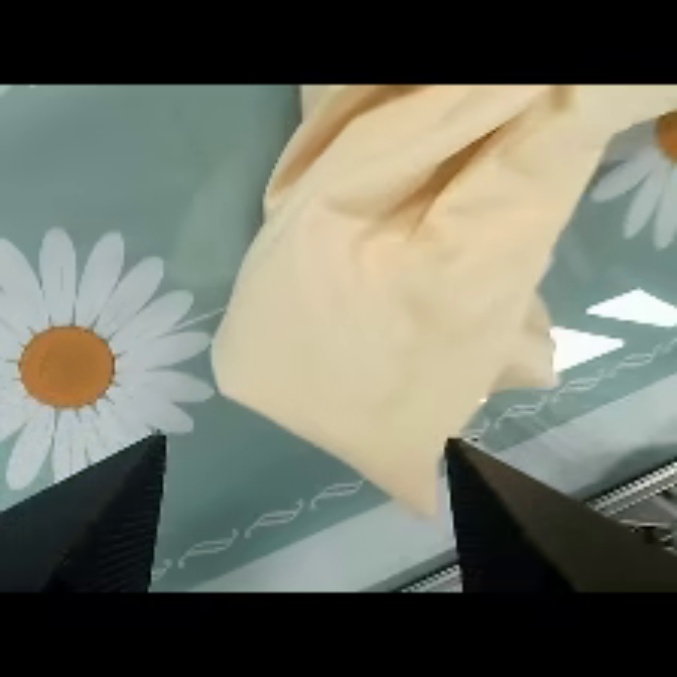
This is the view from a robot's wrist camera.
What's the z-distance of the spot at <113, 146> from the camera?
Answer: 28.5 centimetres.
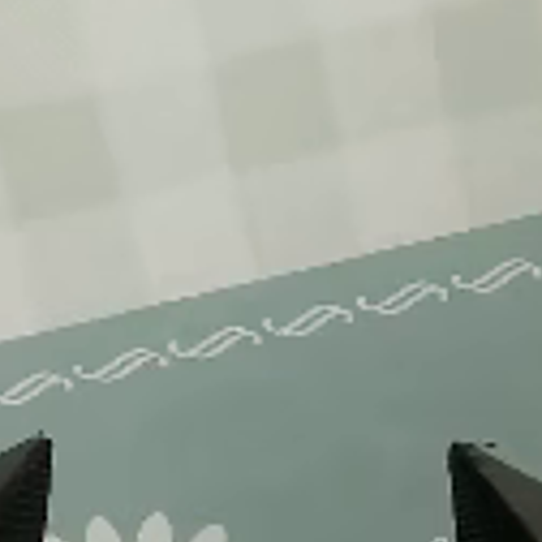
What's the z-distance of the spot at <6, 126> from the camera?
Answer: 35.7 centimetres.
